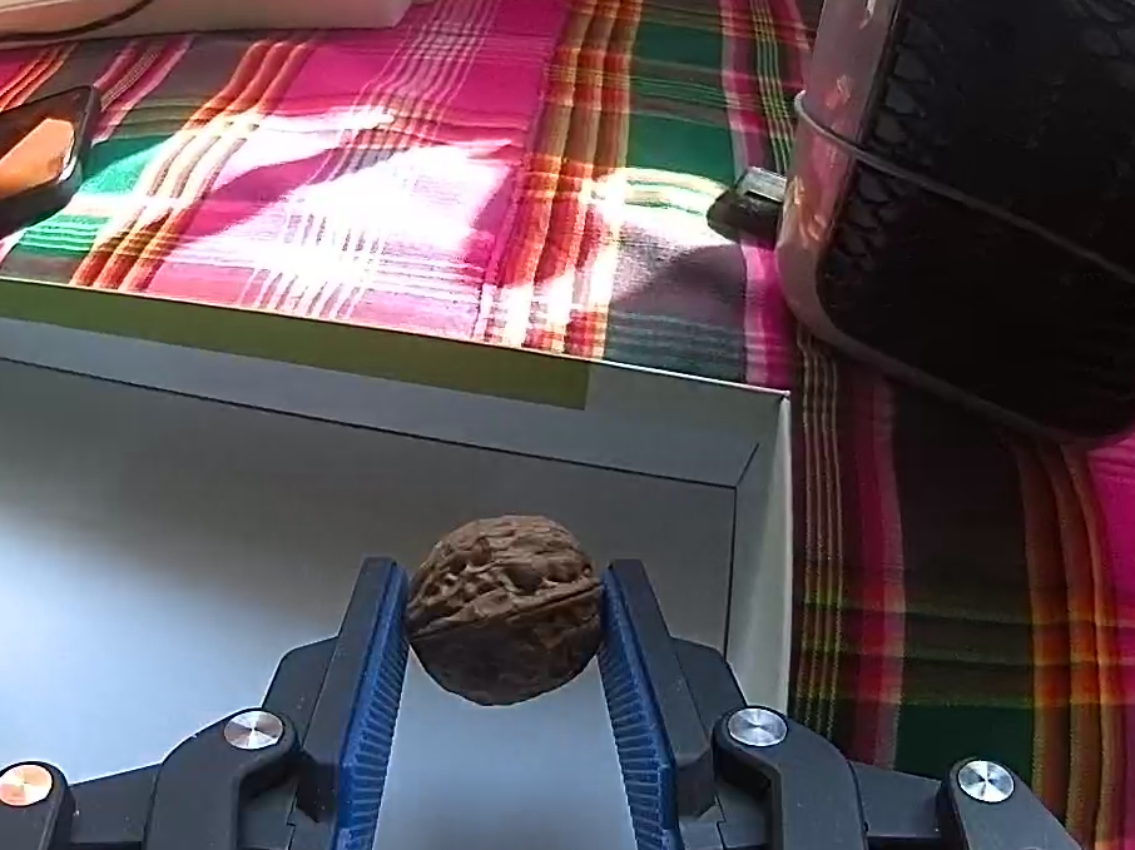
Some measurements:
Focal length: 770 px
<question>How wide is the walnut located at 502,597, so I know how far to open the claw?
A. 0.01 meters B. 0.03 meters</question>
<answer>B.</answer>
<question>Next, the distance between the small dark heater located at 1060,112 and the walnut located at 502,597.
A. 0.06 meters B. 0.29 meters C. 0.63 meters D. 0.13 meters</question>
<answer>D.</answer>
